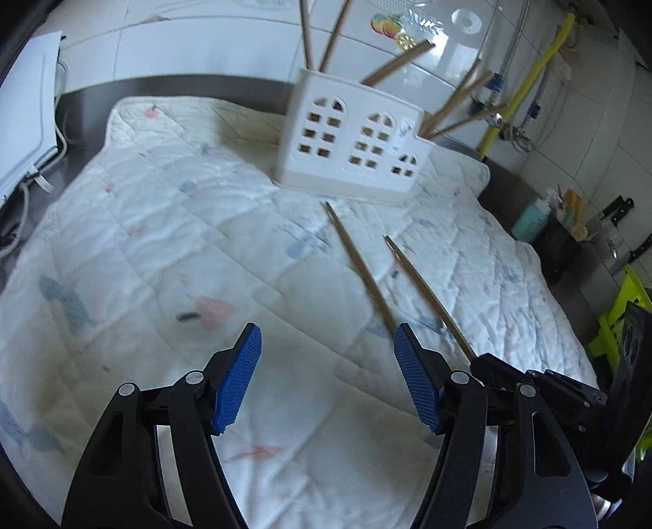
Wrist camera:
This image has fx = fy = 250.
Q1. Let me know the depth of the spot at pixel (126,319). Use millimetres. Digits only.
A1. 120

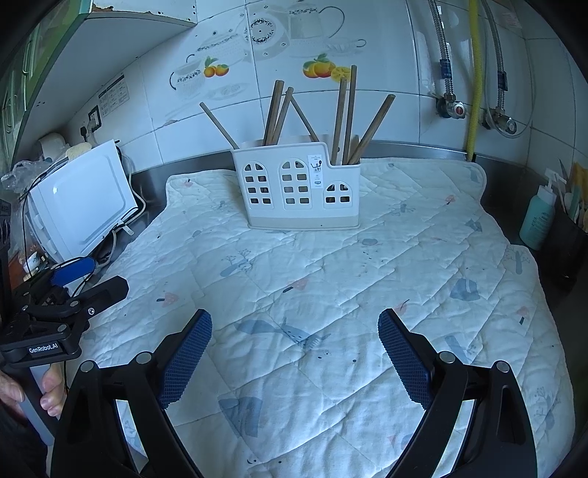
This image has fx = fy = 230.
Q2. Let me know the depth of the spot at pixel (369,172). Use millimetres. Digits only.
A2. 419

